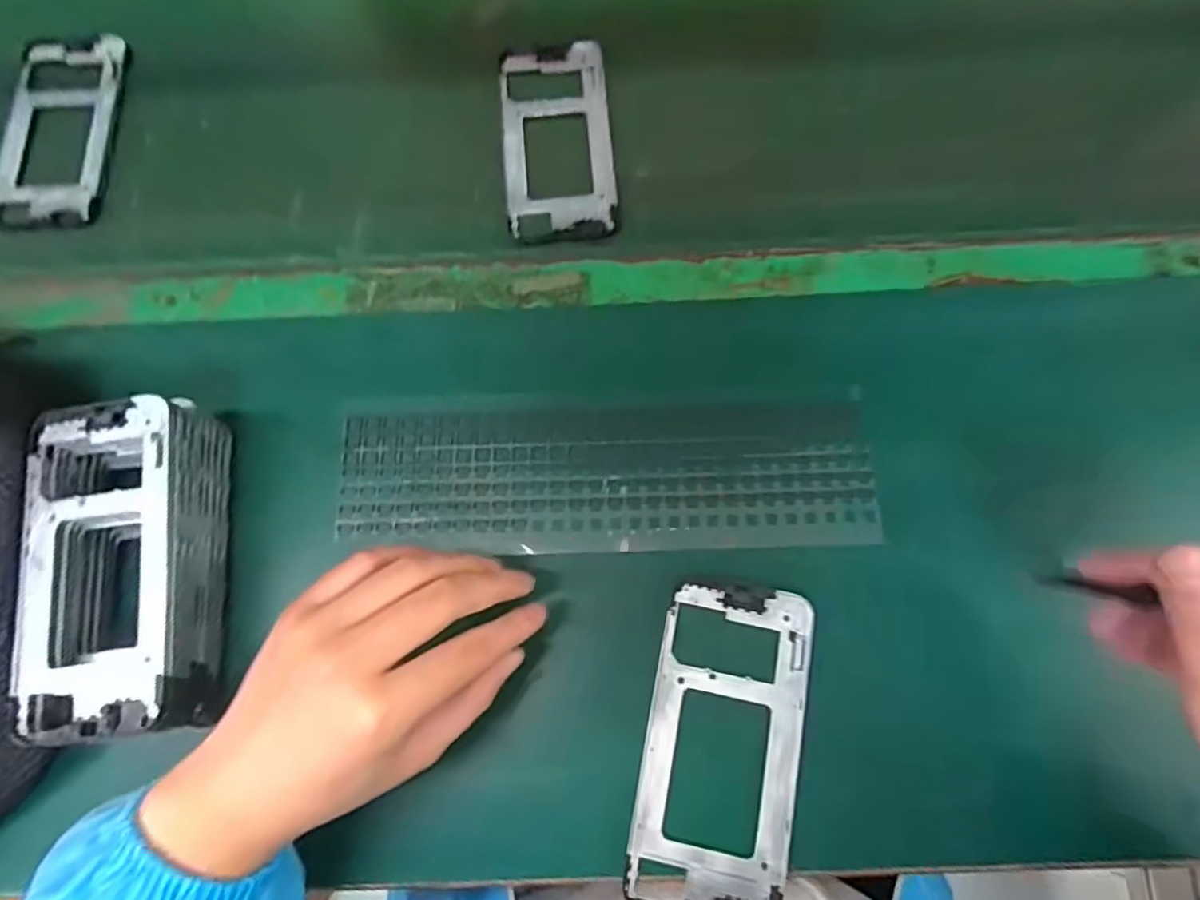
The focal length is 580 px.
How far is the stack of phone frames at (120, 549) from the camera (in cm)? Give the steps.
Edge pixels: (135, 395), (111, 738)
Actual size ~ 17.6 cm
Size in pixels = sqrt((135 - 111)**2 + (738 - 395)**2) = 344 px
Depth = focal length * actual size / size in pixels = 580 * 17.6 / 344 = 29.7 cm
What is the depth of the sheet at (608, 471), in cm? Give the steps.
Edge pixels: (337, 488), (875, 481)
Actual size ~ 31.2 cm
Size in pixels = sqrt((875 - 337)**2 + (488 - 481)**2) = 538 px
Depth = focal length * actual size / size in pixels = 580 * 31.2 / 538 = 33.6 cm
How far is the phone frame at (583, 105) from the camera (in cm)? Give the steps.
Edge pixels: (548, 49), (565, 239)
Actual size ~ 13.3 cm
Size in pixels = sqrt((565 - 548)**2 + (239 - 49)**2) = 191 px
Depth = focal length * actual size / size in pixels = 580 * 13.3 / 191 = 40.4 cm
